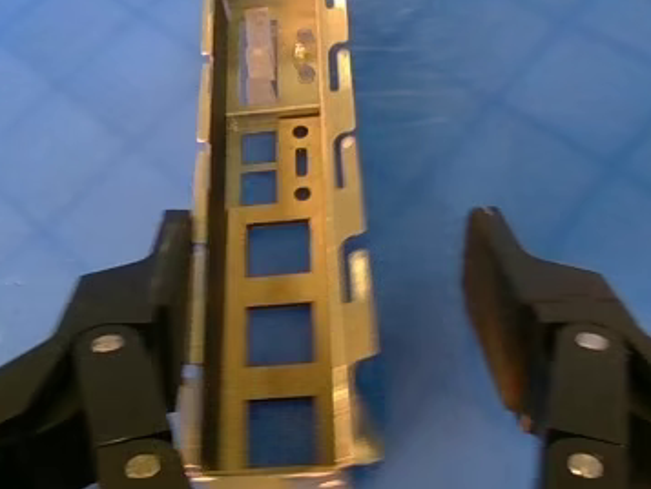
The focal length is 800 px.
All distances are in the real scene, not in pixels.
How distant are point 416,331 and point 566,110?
0.227 feet

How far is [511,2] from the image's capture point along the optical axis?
21.7cm

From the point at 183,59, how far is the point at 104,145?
1.34 inches

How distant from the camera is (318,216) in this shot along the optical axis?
0.187 metres

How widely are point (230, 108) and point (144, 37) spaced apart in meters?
0.046

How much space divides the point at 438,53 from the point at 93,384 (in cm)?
13.9

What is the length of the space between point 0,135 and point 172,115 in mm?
49

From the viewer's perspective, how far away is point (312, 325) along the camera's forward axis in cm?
17.6

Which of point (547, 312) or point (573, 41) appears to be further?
point (573, 41)

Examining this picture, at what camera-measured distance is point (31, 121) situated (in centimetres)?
21.7

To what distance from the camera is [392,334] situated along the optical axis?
0.178 meters

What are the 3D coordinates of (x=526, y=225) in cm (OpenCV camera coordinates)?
(4.6, -0.4, 18.6)

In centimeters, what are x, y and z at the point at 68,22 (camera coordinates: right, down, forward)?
(-7.7, -6.7, 23.4)

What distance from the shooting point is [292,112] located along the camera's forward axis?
0.200 metres

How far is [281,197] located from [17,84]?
0.302 ft

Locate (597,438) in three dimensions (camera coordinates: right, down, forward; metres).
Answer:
(0.033, 0.024, 0.100)

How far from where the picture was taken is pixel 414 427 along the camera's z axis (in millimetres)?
168

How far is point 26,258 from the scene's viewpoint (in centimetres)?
19.7

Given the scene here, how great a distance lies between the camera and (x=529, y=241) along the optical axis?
184 millimetres

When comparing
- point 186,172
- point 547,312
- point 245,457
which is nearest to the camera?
point 547,312

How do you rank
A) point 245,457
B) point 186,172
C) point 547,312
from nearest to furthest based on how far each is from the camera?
point 547,312, point 245,457, point 186,172

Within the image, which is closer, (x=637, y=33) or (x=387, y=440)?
(x=387, y=440)
